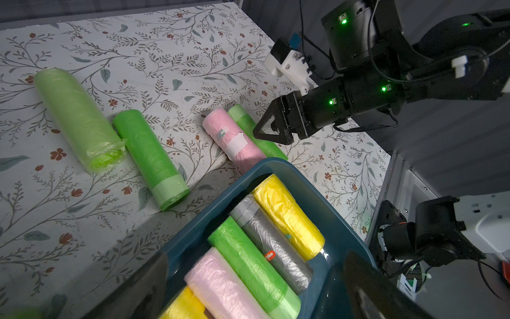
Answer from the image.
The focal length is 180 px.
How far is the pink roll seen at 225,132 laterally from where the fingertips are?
left: 5.0 cm
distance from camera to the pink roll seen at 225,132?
30.9 cm
